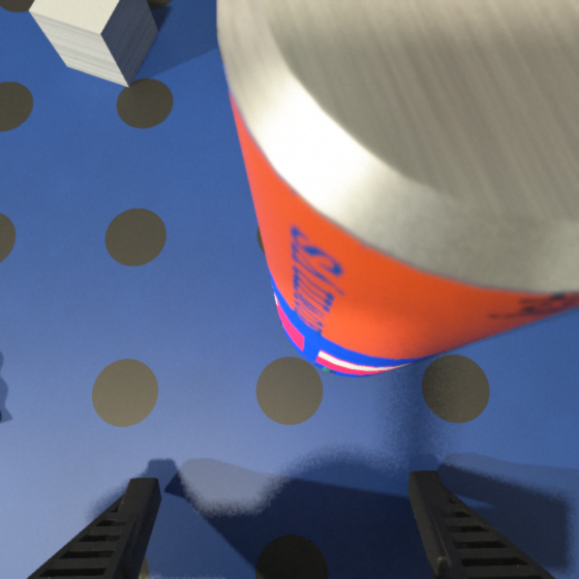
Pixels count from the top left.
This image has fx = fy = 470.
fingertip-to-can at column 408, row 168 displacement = 0.9 cm to the right, 10.9 cm up and 7.7 cm back.
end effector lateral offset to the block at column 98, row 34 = 6.4 cm to the left.
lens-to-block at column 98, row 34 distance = 16.3 cm.
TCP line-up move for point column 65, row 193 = 8.4 cm to the left and 7.7 cm up.
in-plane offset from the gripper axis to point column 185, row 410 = 3.4 cm to the left and 1.3 cm up.
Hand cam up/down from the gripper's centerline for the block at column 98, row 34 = Up.
